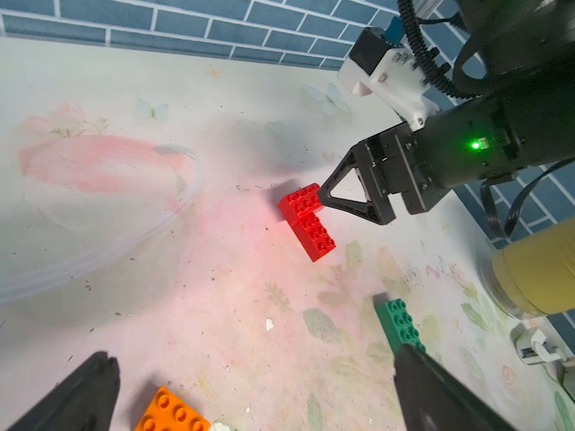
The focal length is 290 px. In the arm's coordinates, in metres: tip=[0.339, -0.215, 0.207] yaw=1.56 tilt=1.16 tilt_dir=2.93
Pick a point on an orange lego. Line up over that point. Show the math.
Orange lego: pixel (170, 415)
Where the gripper would land: (157, 396)
Offset right in the image ≈ 0.011 m
Offset up in the image ≈ -0.012 m
Image right, in the arm's axes = (cos(yaw), sin(yaw)) = (cos(1.56), sin(1.56)) = (0.011, 1.000)
Image up, in the arm's axes = (-sin(yaw), cos(yaw)) = (-1.000, 0.011)
Move = offset right × image right + offset up × image up = 0.011 × (0.011, 1.000) + (-0.012) × (-1.000, 0.011) = (0.012, 0.011) m
Goal = tip + move = (0.339, -0.215) + (0.012, 0.011) = (0.351, -0.204) m
Distance to move = √(0.012² + 0.011²) = 0.016 m
Lined up to begin with (within 0.02 m)? 0.016 < 0.02, so yes
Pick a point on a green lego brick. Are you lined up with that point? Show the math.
Green lego brick: pixel (395, 318)
Where the gripper would land: (157, 396)
Offset right in the image ≈ 0.262 m
Offset up in the image ≈ 0.079 m
Image right, in the arm's axes = (cos(yaw), sin(yaw)) = (cos(1.56), sin(1.56)) = (0.011, 1.000)
Image up, in the arm's axes = (-sin(yaw), cos(yaw)) = (-1.000, 0.011)
Move = offset right × image right + offset up × image up = 0.262 × (0.011, 1.000) + 0.079 × (-1.000, 0.011) = (-0.076, 0.263) m
Goal = tip + move = (0.339, -0.215) + (-0.076, 0.263) = (0.263, 0.048) m
Distance to move = √((-0.076)² + 0.263²) = 0.274 m
Lined up (within 0.02 m)? 0.274 ≥ 0.02, so no
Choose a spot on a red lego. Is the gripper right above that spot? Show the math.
Red lego: pixel (298, 205)
Where the gripper would land: (157, 396)
Offset right in the image ≈ 0.126 m
Offset up in the image ≈ 0.180 m
Image right, in the arm's axes = (cos(yaw), sin(yaw)) = (cos(1.56), sin(1.56)) = (0.011, 1.000)
Image up, in the arm's axes = (-sin(yaw), cos(yaw)) = (-1.000, 0.011)
Move = offset right × image right + offset up × image up = 0.126 × (0.011, 1.000) + 0.180 × (-1.000, 0.011) = (-0.179, 0.128) m
Goal = tip + move = (0.339, -0.215) + (-0.179, 0.128) = (0.160, -0.087) m
Distance to move = √((-0.179)² + 0.128²) = 0.220 m
Lined up (within 0.02 m)? 0.220 ≥ 0.02, so no
